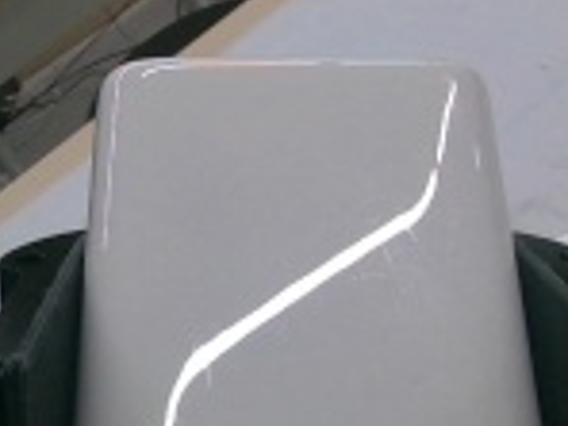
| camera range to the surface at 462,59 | 36.8 centimetres |
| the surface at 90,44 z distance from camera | 231.2 centimetres |
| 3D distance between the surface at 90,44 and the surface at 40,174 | 195.2 centimetres |
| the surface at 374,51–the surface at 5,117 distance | 210.0 centimetres |
